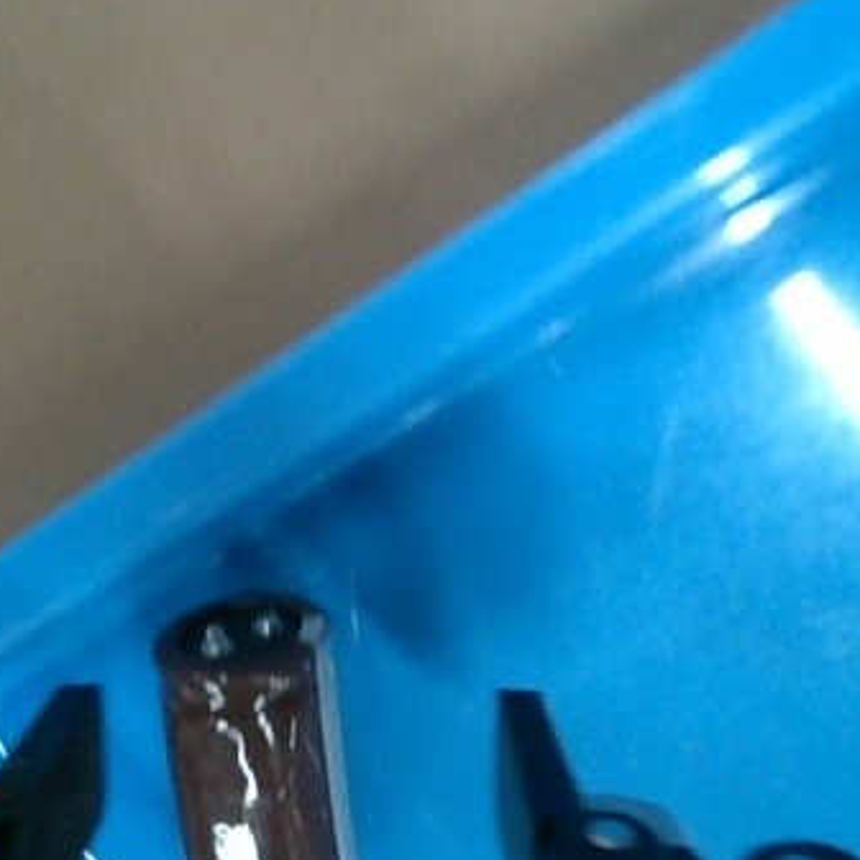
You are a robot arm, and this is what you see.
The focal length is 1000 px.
State the distance between the gripper fingertips and the capacitor seen at [262, 787]. In mm, please. A rough figure will do. Leave out the unit.
Answer:
19
